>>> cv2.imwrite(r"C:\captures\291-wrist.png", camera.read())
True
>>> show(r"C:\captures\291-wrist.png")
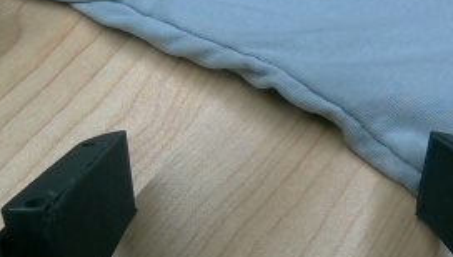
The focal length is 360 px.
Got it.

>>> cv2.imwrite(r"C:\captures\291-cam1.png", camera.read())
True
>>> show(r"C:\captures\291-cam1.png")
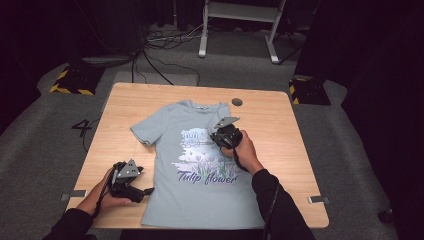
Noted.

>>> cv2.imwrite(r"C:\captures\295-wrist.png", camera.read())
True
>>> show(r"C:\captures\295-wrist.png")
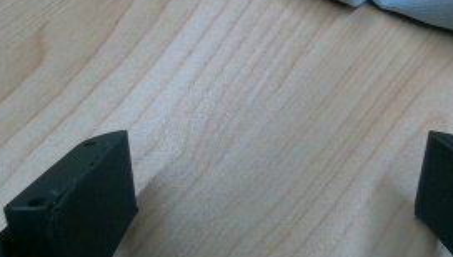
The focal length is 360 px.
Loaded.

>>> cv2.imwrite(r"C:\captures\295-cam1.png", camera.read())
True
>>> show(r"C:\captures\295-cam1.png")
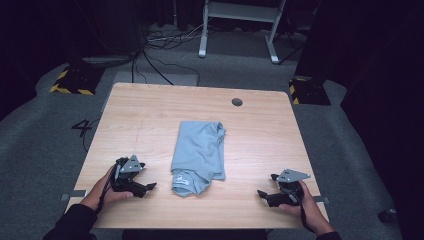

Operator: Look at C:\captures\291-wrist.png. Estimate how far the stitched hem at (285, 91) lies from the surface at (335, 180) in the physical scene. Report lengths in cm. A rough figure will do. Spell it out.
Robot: three centimetres
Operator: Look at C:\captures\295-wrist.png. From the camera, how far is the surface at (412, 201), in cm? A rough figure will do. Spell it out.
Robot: ten centimetres
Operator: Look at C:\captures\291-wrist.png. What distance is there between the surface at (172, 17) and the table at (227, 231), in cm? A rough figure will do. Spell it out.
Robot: eight centimetres
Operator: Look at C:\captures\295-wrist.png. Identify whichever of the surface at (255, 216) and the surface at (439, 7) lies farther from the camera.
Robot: the surface at (439, 7)
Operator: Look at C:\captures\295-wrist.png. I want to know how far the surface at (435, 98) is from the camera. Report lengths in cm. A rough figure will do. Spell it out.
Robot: twelve centimetres
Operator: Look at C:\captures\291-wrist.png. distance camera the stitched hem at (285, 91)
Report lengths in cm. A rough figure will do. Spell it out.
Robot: eleven centimetres
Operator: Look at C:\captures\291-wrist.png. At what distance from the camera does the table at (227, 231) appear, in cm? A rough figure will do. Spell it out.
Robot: ten centimetres
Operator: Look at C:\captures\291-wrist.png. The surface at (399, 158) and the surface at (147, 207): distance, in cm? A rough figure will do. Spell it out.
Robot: eight centimetres
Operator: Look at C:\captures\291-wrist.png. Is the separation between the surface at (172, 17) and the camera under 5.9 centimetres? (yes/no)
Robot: no
